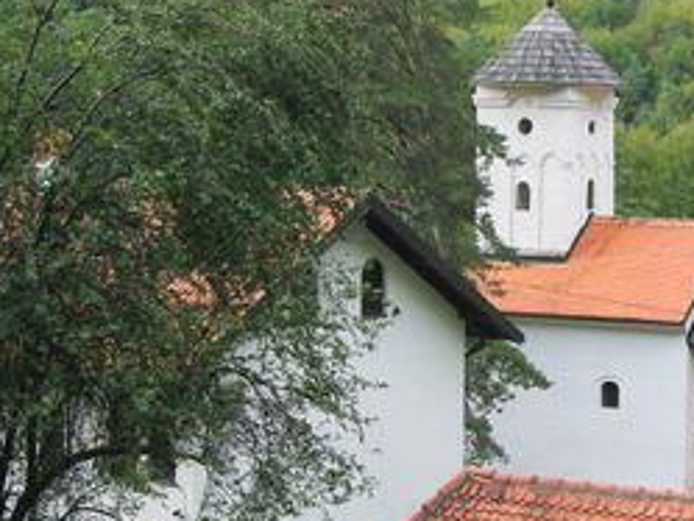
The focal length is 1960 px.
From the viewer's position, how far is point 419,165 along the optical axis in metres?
27.4

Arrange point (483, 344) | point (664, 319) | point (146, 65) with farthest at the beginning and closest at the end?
point (664, 319) > point (483, 344) > point (146, 65)

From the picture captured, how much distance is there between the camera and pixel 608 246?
3467 cm

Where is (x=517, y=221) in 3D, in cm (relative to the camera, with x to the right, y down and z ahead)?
(310, -72, 3575)

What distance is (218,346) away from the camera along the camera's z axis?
14.4 meters

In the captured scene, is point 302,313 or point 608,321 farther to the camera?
point 608,321

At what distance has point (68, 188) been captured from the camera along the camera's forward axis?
1376 cm

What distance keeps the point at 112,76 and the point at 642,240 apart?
21.5m

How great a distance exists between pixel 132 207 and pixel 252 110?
3.57ft

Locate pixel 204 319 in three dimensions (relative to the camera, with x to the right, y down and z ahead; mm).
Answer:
(-1024, 427, 14408)

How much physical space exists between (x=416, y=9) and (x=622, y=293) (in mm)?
8349

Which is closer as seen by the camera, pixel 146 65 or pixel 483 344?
pixel 146 65

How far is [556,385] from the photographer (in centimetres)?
3366

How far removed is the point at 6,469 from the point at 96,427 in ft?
2.50

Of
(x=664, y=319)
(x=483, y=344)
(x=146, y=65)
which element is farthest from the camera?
(x=664, y=319)

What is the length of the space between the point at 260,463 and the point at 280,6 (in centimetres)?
348

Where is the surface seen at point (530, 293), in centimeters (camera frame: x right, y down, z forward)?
(318, 58, 3389)

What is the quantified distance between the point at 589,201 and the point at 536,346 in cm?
334

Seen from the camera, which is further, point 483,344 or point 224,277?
point 483,344

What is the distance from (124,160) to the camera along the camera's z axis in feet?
44.7

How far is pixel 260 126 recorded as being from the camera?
14.2m

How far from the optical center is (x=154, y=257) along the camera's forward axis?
13.9 m

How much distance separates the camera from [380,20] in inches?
1045
